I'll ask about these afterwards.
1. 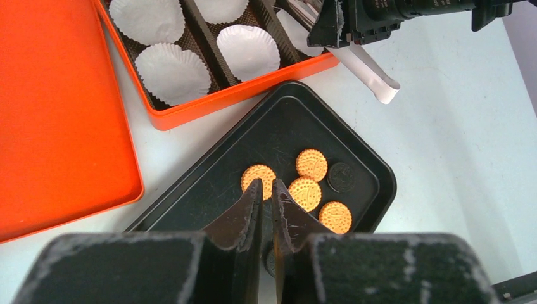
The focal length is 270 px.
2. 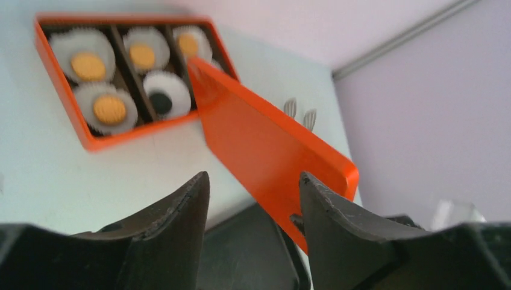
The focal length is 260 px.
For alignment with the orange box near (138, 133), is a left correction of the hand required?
Yes.
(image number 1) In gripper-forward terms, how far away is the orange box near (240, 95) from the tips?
About 0.209 metres, forward only.
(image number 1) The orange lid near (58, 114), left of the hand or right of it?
Left, I think.
